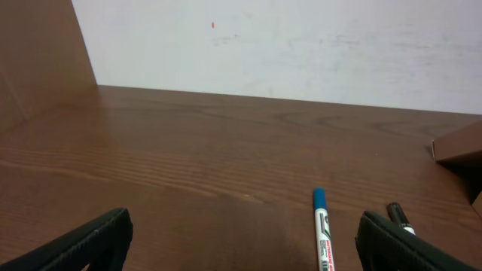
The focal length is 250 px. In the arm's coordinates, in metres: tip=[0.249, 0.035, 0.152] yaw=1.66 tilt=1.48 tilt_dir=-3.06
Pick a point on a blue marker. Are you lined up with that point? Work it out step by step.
Blue marker: at (324, 237)
Where the gripper would land, going straight down: below the image
Offset right in the image ≈ 0.089 m
Offset up in the image ≈ 0.102 m
Image right, in the arm's axes = (cos(yaw), sin(yaw)) = (cos(1.66), sin(1.66)) = (-0.089, 0.996)
Image up, in the arm's axes = (-sin(yaw), cos(yaw)) = (-0.996, -0.089)
Move = offset right × image right + offset up × image up = 0.089 × (-0.089, 0.996) + 0.102 × (-0.996, -0.089) = (-0.110, 0.080) m
New position = tip + move = (0.249, 0.035) + (-0.110, 0.080) = (0.139, 0.115) m
Distance to move = √((-0.110)² + 0.080²) = 0.136 m
Lined up (within 0.02 m)? 0.136 ≥ 0.02, so no
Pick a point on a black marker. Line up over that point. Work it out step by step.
Black marker: at (394, 208)
Where the gripper would land, going straight down: below the image
Offset right in the image ≈ 0.192 m
Offset up in the image ≈ 0.148 m
Image right, in the arm's axes = (cos(yaw), sin(yaw)) = (cos(1.66), sin(1.66)) = (-0.089, 0.996)
Image up, in the arm's axes = (-sin(yaw), cos(yaw)) = (-0.996, -0.089)
Move = offset right × image right + offset up × image up = 0.192 × (-0.089, 0.996) + 0.148 × (-0.996, -0.089) = (-0.164, 0.178) m
New position = tip + move = (0.249, 0.035) + (-0.164, 0.178) = (0.085, 0.213) m
Distance to move = √((-0.164)² + 0.178²) = 0.242 m
Lined up to begin with (within 0.02 m)? 0.242 ≥ 0.02, so no
